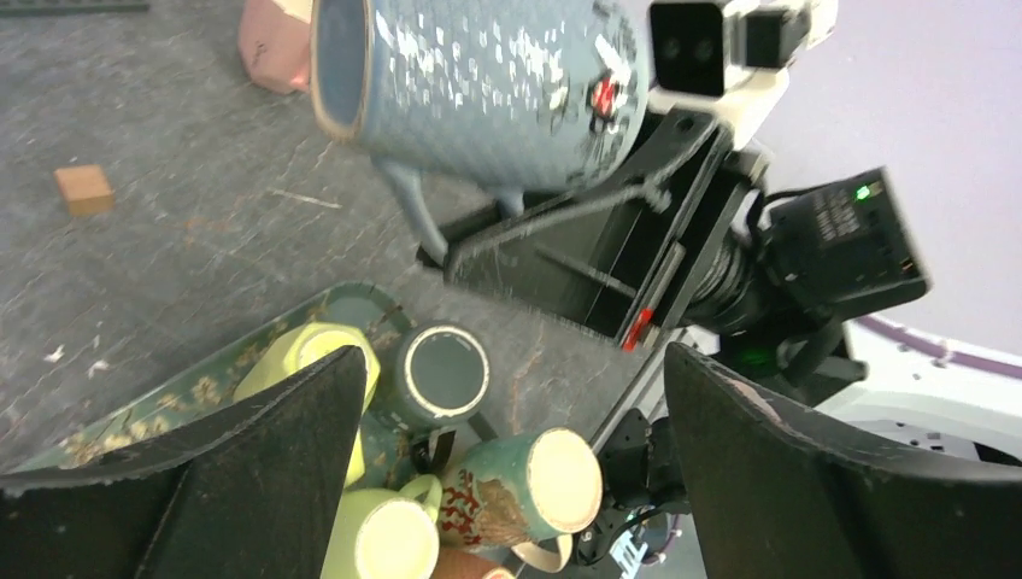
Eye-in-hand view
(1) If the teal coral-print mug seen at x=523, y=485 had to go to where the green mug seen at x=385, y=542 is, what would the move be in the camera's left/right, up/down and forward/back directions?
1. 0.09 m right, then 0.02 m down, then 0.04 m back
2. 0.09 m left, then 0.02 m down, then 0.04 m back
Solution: 2
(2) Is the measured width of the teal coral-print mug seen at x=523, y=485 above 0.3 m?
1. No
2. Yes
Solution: 1
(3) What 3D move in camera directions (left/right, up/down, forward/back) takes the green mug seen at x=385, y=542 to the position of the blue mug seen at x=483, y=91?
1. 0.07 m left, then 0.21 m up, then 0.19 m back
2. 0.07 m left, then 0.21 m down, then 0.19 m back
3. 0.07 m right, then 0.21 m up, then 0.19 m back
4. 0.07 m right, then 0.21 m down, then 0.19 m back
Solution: 3
